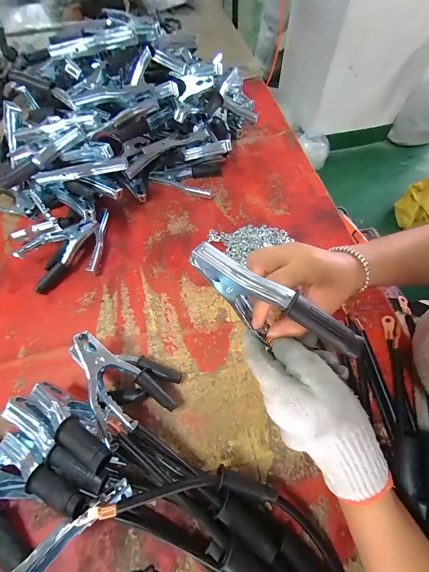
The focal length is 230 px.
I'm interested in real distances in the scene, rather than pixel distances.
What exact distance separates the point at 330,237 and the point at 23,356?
528 mm

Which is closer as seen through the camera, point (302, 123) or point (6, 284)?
point (6, 284)

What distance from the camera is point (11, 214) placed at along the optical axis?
46.6 centimetres

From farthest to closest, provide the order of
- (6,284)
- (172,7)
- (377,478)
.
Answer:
(172,7)
(6,284)
(377,478)

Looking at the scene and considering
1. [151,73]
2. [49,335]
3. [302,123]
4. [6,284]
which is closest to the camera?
[49,335]

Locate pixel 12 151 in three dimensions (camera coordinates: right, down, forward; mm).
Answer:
(-349, -232, 403)

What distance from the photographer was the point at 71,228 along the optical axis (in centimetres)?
39.4

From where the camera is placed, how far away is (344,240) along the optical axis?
16.25 inches

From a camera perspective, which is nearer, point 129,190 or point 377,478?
point 377,478

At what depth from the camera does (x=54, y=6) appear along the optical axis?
94.0 cm

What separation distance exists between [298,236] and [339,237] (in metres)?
0.07

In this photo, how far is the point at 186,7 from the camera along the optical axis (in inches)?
39.78

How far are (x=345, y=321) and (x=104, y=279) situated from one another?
0.38 m

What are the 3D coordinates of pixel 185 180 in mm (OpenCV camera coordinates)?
(-62, -223, 491)

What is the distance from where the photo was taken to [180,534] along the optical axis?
0.790ft

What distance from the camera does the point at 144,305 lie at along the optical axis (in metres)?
0.37

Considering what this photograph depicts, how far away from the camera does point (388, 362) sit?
31.3 cm

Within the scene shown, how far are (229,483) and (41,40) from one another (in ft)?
5.07

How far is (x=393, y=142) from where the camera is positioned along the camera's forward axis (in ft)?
6.13

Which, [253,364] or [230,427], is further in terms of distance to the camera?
[230,427]

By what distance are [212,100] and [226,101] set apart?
0.04 metres

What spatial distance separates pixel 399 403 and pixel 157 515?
0.31m

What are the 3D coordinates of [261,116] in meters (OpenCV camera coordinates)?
(0.122, -0.441, 0.606)
